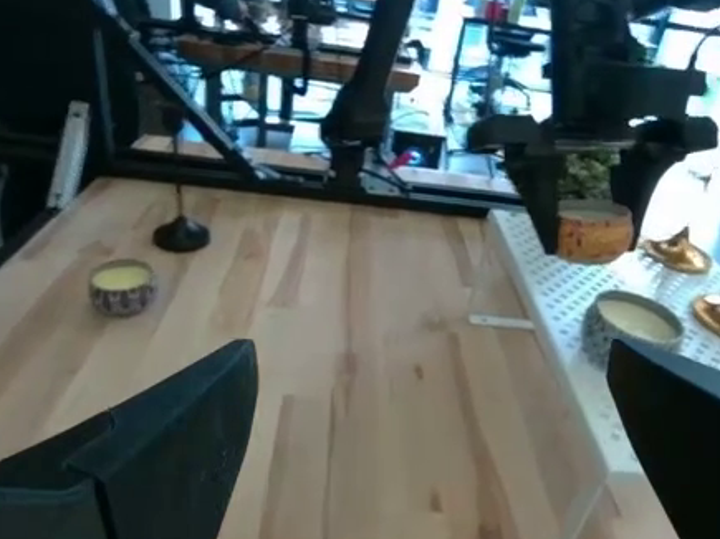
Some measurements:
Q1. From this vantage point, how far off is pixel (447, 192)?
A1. 86.8 centimeters

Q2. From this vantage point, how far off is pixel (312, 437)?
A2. 44.2 centimeters

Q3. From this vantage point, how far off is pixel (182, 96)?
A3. 74.3 centimeters

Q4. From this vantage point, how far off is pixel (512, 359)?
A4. 55.4 centimeters

